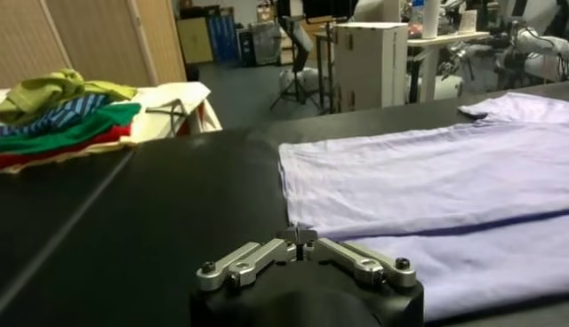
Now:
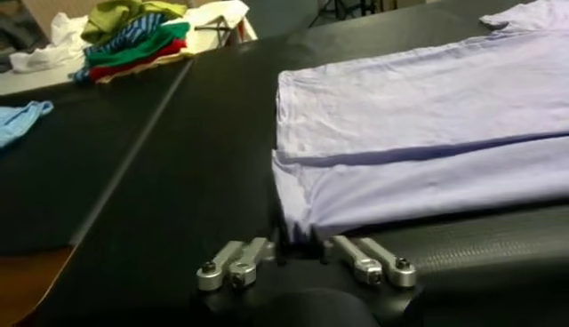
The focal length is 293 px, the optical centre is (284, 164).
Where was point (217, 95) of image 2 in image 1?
[152, 207]
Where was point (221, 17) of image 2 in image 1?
[178, 100]
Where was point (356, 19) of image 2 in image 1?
[323, 116]
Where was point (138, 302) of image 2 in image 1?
out of view
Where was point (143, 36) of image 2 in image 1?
[76, 120]
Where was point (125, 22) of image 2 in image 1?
[55, 103]
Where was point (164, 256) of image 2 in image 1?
out of view
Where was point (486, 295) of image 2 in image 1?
out of view
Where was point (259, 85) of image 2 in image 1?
[209, 196]
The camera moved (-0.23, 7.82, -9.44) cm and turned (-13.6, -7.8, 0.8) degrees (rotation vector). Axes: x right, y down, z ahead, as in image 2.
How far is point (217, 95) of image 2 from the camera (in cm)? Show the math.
In image 1: (152, 207)
Lens distortion: small
Without the rotation = (152, 207) rotated by (13.6, 7.8, -0.8) degrees = (198, 138)
Disparity in y = 138 - 95 = 43 px
Pixels from centre = 138 - 164 = -26 px
Depth = (focal length · move down - pixels from centre · move ahead) / disparity = (293 · 7.82 - (-26) · (-9.44)) / 43 = (2291.26 - 245.44) / 43 = 2045.82 / 43 = 47.6 cm
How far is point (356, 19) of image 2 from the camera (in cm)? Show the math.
In image 1: (323, 116)
Lens distortion: small
Without the rotation = (323, 116) rotated by (13.6, 7.8, -0.8) degrees = (368, 37)
Disparity in y = 37 - 19 = 18 px
Pixels from centre = 37 - 164 = -127 px
Depth = (focal length · move down - pixels from centre · move ahead) / disparity = (293 · 7.82 - (-127) · (-9.44)) / 18 = (2291.26 - 1198.88) / 18 = 1092.38 / 18 = 60.7 cm
